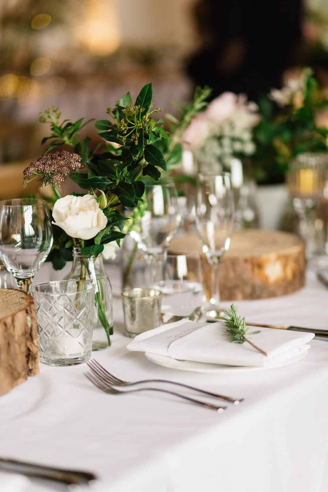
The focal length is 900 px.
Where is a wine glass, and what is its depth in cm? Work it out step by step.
Position in the image: (214, 227)
Opposite edges: (214, 317), (215, 173)
Span in pixels = √((215 - 214)² + (317 - 173)²) = 144 px
Physical span ≈ 20.2 cm
Depth = focal length · physical span / span in pixels = 900 · 20.2 / 144 = 126.2 cm
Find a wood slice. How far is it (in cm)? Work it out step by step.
Position in the image: (253, 264)
Opposite edges: (170, 251), (304, 268)
Span in pixels = √((304 - 170)² + (268 - 251)²) = 135 px
Physical span ≈ 21.7 cm
Depth = focal length · physical span / span in pixels = 900 · 21.7 / 135 = 144.7 cm
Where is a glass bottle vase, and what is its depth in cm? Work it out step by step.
Position in the image: (101, 295)
Opposite edges: (80, 248), (108, 346)
Span in pixels = √((108 - 80)² + (346 - 248)²) = 102 px
Physical span ≈ 13.0 cm
Depth = focal length · physical span / span in pixels = 900 · 13.0 / 102 = 114.7 cm
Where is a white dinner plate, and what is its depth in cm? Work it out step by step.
Position in the image: (214, 366)
Opposite edges: (146, 356), (301, 359)
Span in pixels = √((301 - 146)² + (359 - 356)²) = 155 px
Physical span ≈ 17.9 cm
Depth = focal length · physical span / span in pixels = 900 · 17.9 / 155 = 103.9 cm
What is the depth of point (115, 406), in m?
0.967
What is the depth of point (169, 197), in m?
1.290
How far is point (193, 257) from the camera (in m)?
1.281
